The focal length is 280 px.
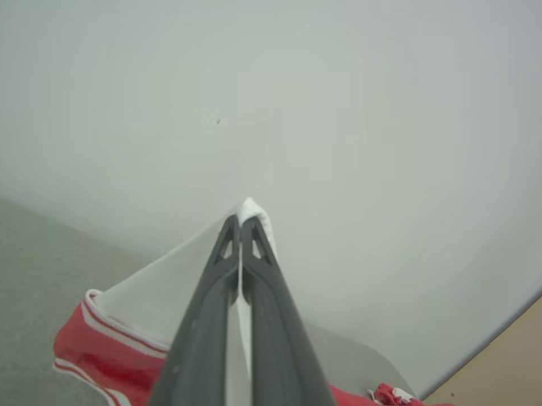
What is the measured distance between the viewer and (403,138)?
0.656 metres

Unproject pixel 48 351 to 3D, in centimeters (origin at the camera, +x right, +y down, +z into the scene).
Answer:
(-18.6, 12.6, 20.7)

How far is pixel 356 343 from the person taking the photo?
2.322 feet

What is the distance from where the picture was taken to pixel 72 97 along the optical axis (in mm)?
424

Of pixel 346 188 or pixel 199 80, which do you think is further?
pixel 346 188

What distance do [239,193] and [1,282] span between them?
1.389 feet

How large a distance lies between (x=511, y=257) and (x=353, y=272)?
513mm

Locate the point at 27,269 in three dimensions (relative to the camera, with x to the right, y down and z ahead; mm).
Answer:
(-249, 70, 250)

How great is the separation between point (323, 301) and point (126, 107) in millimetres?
712

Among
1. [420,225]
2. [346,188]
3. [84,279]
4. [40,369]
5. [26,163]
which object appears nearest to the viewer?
[40,369]

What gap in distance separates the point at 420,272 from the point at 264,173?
607 millimetres

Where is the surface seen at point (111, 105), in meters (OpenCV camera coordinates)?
(-0.281, -0.174, 0.448)

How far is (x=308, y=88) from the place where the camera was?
21.37 inches

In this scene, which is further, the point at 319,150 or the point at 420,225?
the point at 420,225

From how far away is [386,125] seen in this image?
0.628 meters

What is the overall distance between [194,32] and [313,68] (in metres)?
0.227

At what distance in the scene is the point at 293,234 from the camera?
68.7cm

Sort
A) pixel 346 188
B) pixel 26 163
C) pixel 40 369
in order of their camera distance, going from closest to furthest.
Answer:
pixel 40 369 → pixel 26 163 → pixel 346 188

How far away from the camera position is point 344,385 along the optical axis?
0.474 m

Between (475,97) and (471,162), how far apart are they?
0.540ft

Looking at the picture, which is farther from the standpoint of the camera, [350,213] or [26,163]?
[350,213]

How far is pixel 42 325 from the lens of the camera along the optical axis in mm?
220

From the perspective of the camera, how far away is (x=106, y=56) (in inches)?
16.39
